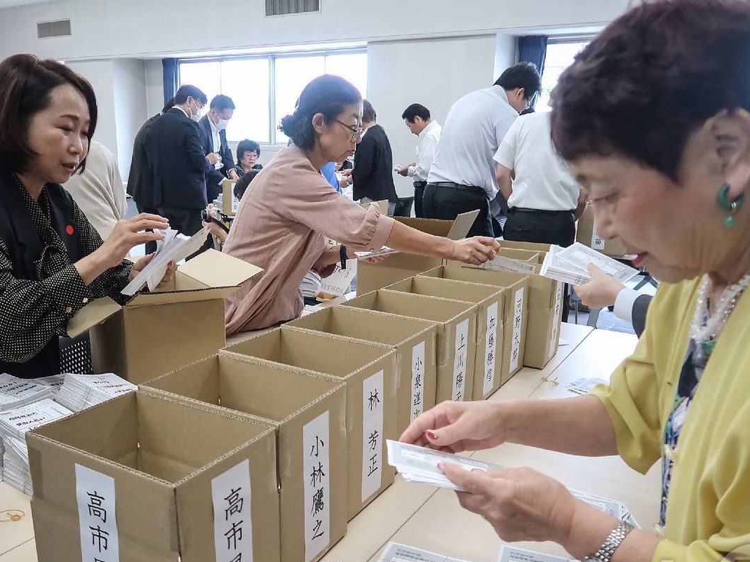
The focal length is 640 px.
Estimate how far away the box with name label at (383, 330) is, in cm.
143.3
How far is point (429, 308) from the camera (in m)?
1.563
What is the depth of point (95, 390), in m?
1.331
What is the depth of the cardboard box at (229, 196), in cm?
548.0
